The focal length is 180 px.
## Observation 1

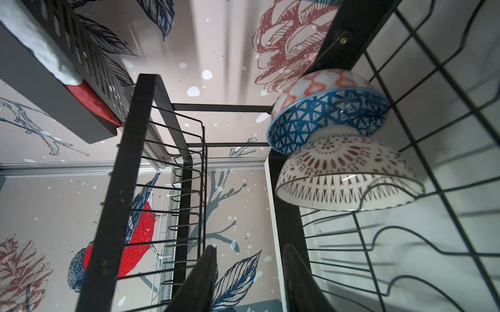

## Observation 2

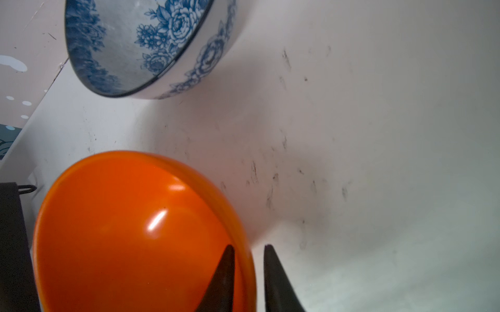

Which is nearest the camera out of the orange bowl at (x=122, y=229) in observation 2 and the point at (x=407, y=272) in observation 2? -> Looks like the point at (x=407, y=272) in observation 2.
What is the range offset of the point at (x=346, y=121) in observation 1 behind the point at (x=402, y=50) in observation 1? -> 7.2 cm farther.
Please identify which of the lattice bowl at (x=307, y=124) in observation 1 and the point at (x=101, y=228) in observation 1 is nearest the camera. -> I'd say the point at (x=101, y=228) in observation 1.
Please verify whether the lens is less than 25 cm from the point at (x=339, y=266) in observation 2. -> Yes
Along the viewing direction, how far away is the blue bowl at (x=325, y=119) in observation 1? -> I'd estimate 23.1 cm.
